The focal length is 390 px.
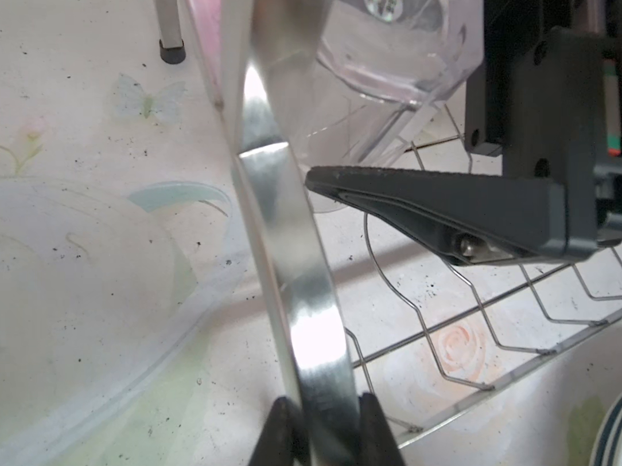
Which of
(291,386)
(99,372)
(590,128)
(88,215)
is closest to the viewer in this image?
(291,386)

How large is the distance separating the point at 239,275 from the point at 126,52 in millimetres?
159

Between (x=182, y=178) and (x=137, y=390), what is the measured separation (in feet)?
0.354

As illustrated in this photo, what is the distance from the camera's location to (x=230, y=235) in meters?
0.228

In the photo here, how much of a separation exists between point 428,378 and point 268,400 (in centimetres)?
9.1

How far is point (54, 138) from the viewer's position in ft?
0.736

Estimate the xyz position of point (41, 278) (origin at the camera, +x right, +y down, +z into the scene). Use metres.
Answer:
(-0.134, 0.020, 0.201)

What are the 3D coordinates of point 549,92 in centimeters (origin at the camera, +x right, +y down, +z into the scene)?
(7.7, -4.2, 11.8)

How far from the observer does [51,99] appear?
23.1 cm

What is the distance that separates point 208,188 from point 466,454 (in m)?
0.202

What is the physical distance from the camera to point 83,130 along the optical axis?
0.752 ft

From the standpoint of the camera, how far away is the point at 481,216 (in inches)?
4.42

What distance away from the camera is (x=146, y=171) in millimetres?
230

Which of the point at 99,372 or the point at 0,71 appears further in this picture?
the point at 0,71

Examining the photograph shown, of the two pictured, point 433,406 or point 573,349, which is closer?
point 433,406

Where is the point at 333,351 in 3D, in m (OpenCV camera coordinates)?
(0.004, 0.020, 0.074)

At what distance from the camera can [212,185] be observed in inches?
9.26

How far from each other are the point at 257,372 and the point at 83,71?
0.201m

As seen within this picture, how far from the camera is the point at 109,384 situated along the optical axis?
19.3cm

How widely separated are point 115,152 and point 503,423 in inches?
10.56

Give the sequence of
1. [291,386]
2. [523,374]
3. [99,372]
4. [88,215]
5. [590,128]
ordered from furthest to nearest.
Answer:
[523,374] → [88,215] → [99,372] → [590,128] → [291,386]

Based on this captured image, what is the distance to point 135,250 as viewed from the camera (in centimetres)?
21.5

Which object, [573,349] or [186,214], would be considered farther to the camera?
[573,349]
